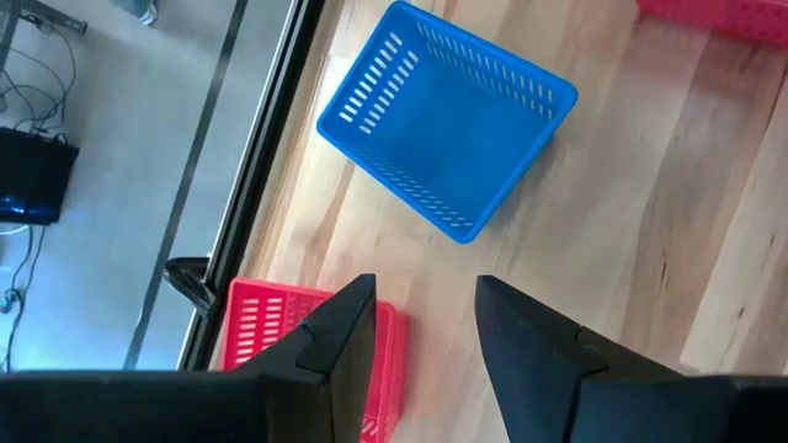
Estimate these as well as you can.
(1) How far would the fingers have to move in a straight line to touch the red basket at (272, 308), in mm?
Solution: 278 millimetres
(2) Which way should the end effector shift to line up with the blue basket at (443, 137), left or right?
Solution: right
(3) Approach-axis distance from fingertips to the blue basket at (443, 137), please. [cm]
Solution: 22.7 centimetres
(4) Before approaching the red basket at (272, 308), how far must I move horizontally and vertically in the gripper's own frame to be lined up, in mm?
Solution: left 121 millimetres, then down 135 millimetres
